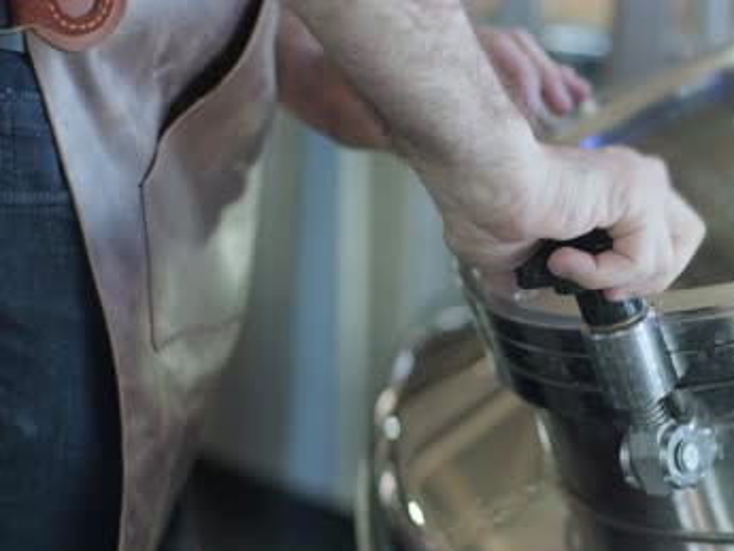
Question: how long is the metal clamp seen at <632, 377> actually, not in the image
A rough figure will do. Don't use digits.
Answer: fourteen centimetres

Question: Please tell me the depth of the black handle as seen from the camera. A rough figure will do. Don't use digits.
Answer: one hundred twenty-two centimetres

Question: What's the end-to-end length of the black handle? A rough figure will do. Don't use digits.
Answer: six centimetres

